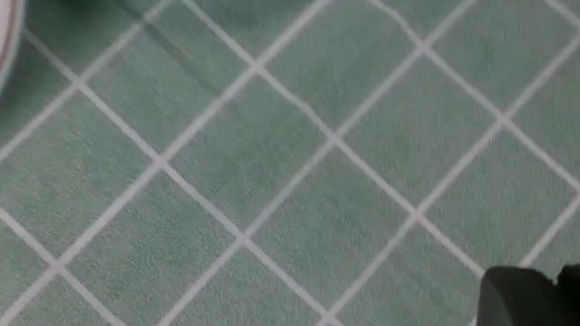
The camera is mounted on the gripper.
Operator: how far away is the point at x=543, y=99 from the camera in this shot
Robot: 12.4 inches
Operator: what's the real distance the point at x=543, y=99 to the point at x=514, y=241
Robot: 2.2 inches
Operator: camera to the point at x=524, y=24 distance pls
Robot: 12.6 inches
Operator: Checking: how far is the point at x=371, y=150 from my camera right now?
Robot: 11.7 inches
